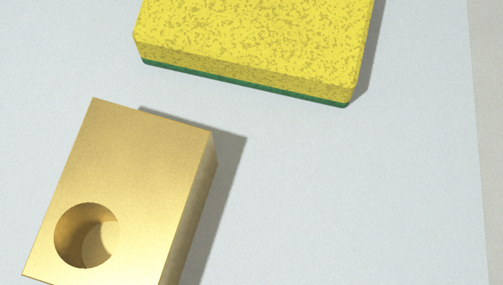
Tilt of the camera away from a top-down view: 16 deg
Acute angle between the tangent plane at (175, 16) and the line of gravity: 90 deg
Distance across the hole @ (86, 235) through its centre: 0.9 inches
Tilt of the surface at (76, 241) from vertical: 0 deg
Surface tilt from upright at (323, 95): 3 deg
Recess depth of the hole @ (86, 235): 1.5 inches
